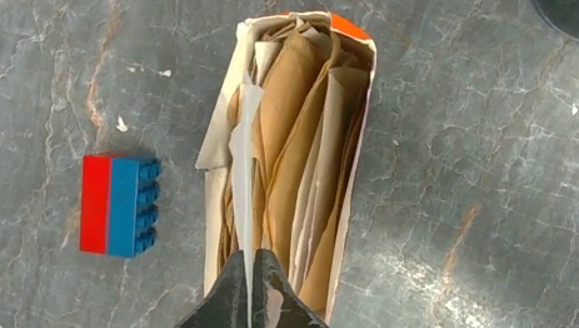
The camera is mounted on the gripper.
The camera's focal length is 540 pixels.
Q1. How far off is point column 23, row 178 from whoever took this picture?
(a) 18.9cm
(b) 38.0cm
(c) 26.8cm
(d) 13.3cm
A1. (b) 38.0cm

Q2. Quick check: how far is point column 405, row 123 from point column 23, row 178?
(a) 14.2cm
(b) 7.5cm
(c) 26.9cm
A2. (c) 26.9cm

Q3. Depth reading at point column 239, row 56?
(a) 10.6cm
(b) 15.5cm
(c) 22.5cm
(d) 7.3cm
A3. (c) 22.5cm

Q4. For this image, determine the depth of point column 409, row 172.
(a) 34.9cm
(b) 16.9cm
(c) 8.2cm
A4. (a) 34.9cm

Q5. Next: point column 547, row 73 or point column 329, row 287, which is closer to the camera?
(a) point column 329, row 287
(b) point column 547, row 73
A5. (a) point column 329, row 287

